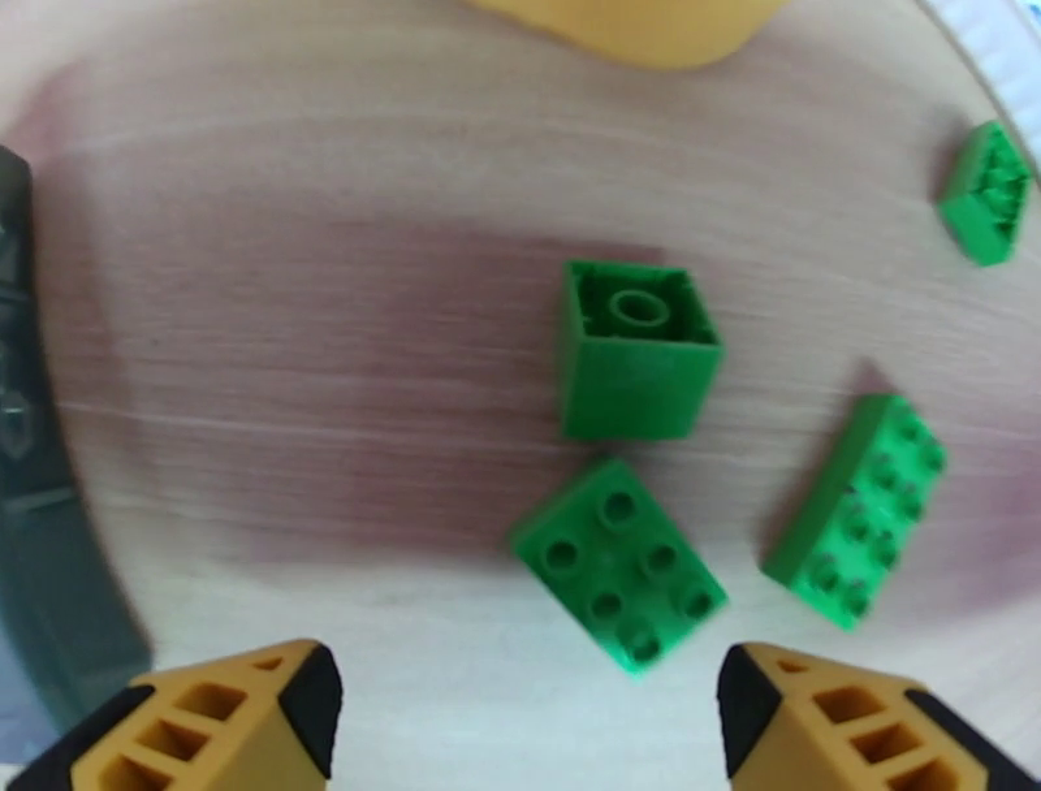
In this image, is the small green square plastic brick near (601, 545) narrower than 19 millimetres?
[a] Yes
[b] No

[b]

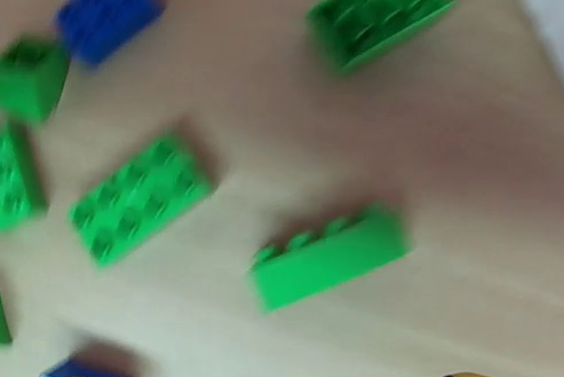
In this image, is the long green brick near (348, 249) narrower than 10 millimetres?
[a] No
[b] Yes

[a]

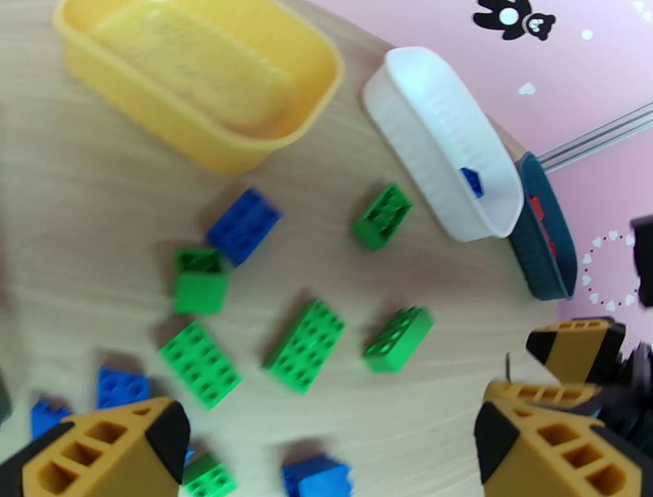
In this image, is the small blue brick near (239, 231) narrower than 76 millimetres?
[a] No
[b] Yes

[b]

